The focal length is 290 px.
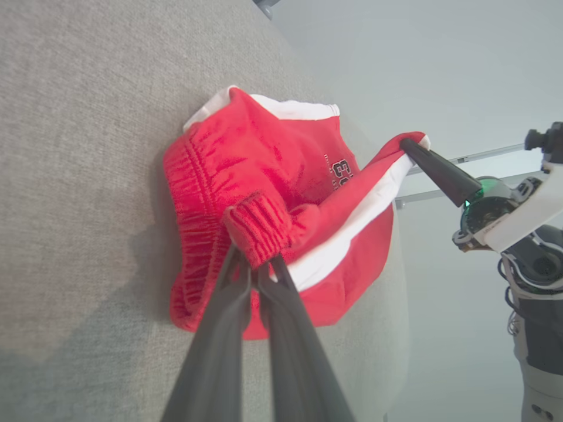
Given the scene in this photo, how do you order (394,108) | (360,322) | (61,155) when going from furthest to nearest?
(394,108), (360,322), (61,155)

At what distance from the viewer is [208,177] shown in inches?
5.53

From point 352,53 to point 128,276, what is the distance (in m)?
0.737

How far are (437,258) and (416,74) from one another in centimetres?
68.1

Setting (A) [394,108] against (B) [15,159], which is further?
(A) [394,108]

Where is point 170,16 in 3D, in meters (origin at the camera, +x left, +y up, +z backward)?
(0.073, 0.130, -0.188)

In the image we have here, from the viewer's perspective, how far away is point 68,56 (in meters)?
0.121

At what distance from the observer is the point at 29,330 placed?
0.299 feet

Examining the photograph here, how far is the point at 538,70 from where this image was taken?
0.759 m

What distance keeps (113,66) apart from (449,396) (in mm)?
1285

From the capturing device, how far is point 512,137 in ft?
3.435

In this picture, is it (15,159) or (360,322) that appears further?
(360,322)

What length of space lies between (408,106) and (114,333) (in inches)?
38.00

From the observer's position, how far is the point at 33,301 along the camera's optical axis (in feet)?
0.306

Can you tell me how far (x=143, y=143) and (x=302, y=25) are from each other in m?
0.638

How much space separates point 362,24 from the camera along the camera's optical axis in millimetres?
627

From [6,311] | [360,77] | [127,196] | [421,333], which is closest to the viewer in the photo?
[6,311]

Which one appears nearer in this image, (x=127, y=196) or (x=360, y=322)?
(x=127, y=196)

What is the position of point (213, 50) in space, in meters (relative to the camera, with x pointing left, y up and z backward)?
(0.052, 0.123, -0.220)

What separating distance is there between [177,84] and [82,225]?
109 millimetres

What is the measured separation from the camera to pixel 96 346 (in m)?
0.109

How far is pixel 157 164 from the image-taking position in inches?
5.95

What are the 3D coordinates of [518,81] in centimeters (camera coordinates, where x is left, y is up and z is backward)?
(-62.8, 34.4, -79.5)
